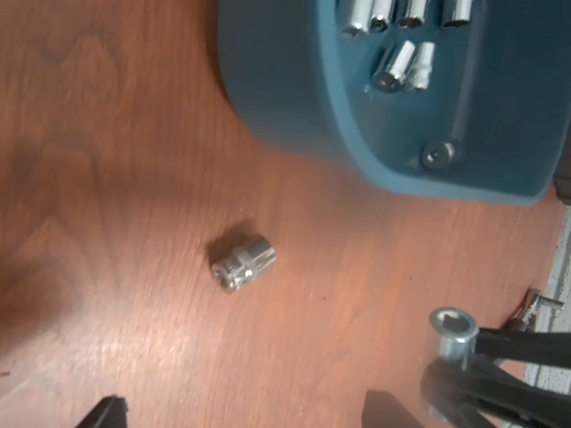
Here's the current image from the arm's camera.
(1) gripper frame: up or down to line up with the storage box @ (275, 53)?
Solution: up
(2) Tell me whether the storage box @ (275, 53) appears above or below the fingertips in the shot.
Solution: above
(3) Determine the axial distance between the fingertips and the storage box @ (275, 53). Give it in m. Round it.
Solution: 0.04 metres
